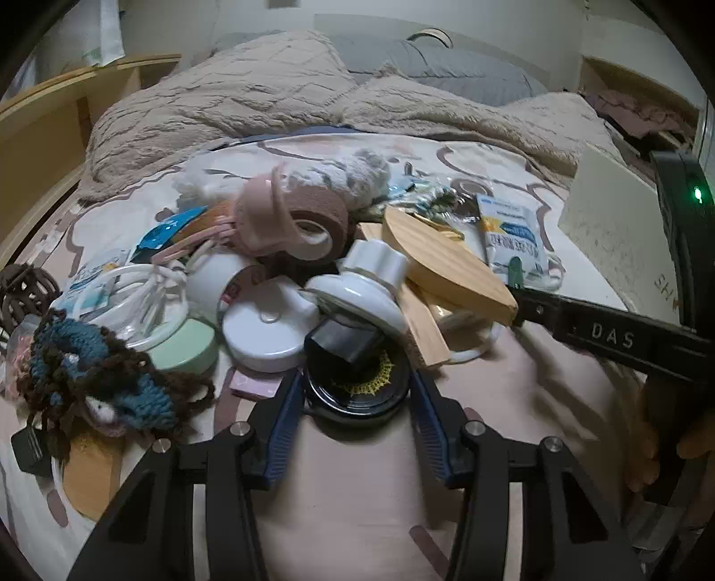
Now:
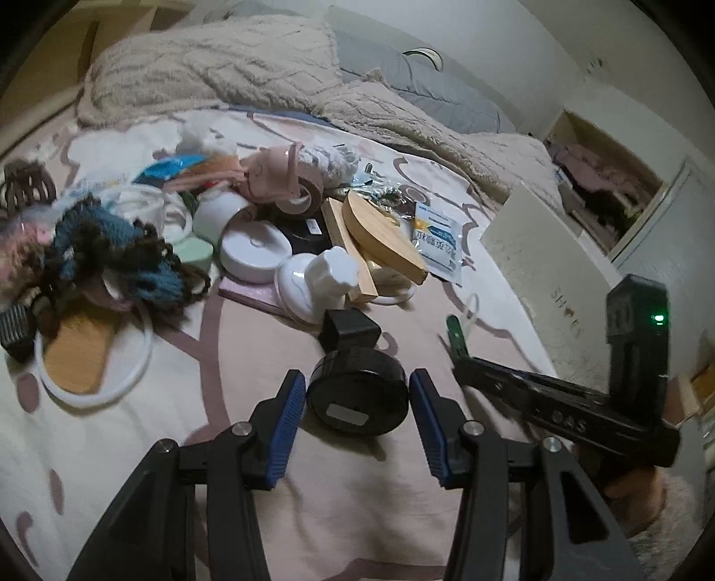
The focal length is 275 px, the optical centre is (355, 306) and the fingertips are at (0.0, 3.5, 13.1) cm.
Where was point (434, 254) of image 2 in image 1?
[517, 261]
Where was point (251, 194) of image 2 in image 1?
[247, 248]
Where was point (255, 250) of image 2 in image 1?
[265, 330]
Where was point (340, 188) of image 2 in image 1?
[373, 206]
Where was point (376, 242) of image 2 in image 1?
[437, 277]
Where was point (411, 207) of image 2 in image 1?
[472, 205]
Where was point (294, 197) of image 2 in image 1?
[301, 240]
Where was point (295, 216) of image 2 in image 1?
[317, 261]
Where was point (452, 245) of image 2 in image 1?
[533, 242]
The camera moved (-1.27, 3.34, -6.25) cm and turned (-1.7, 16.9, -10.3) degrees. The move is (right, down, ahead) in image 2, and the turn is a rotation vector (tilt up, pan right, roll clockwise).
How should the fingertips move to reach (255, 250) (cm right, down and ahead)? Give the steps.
In image 1: (265, 330)
Lens distortion: small
With the camera's turn undone = (265, 330) rotated by (1.7, -16.9, 10.3) degrees = (160, 298)
Parallax in x = 160 - 255 = -95 px
Pixels from centre = 160 - 355 = -195 px
Depth = (focal length * move right - pixels from centre * move ahead) / parallax = (275 * (-1.27) - (-195) * (-6.25)) / (-95) = (-349.25 - 1218.75) / (-95) = -1568 / (-95) = 16.5 cm
Right of the camera: about -6.4 cm
Down from the camera: about -3.6 cm
Offset = (right, down, depth) - fingertips = (-6.4, -3.6, 16.5) - (0.0, 3.5, 13.1) = (-6.4, -7.1, 3.4) cm
Is that point where the fingertips would close? no
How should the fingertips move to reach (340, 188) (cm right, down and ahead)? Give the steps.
In image 1: (373, 206)
Lens distortion: too large to triangulate
Depth: about 23.2 cm
Right of the camera: about -1.3 cm
Down from the camera: about -10.6 cm
Offset = (right, down, depth) - fingertips = (-1.3, -10.6, 23.2) - (0.0, 3.5, 13.1) = (-1.3, -14.1, 10.1) cm
Is that point where the fingertips would close? no
